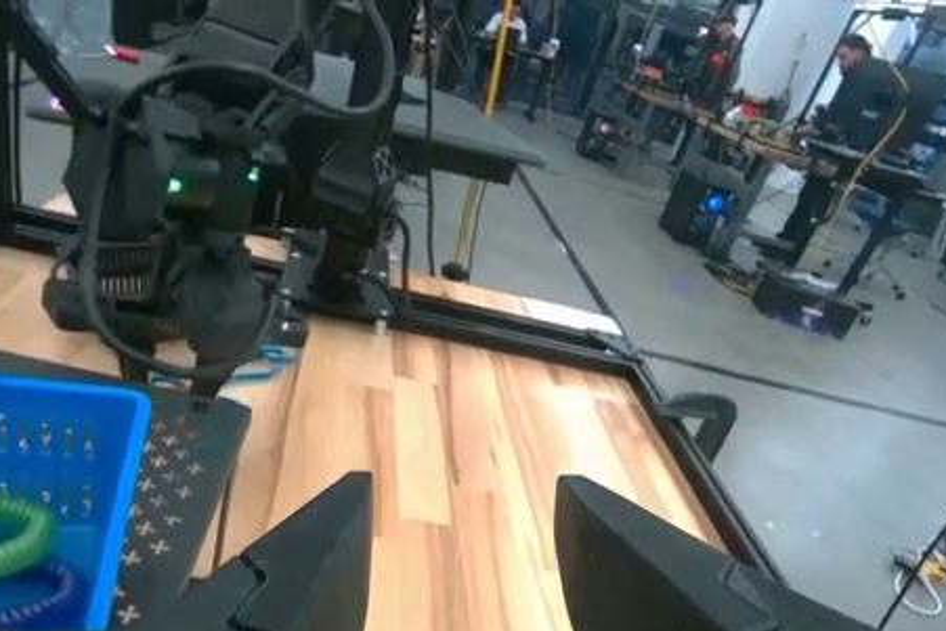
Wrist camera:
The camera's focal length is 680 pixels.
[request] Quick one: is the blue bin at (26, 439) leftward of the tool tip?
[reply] yes
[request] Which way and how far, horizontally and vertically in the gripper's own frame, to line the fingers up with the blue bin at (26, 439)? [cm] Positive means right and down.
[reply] -14.8, 4.8
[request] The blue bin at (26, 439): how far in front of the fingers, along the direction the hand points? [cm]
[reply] 12.2
